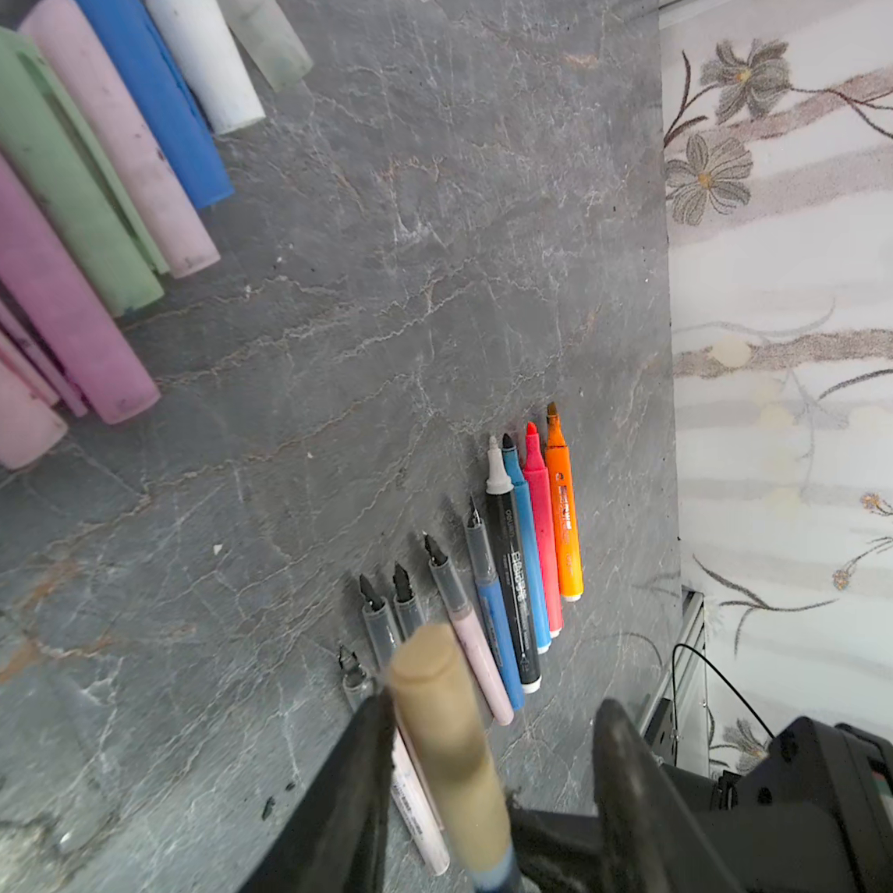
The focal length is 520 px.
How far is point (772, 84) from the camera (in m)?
0.598
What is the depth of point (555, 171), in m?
0.346
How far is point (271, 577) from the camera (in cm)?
16.7
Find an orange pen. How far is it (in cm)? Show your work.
Position in the image: (558, 460)
Edge pixels: (551, 403), (573, 600)
Size in pixels = sqrt((573 - 551)^2 + (600 - 403)^2) = 198 px
Physical size ≈ 11.9 cm
Depth = focal length * physical size / size in pixels = 520 * 11.9 / 198 = 31.3 cm
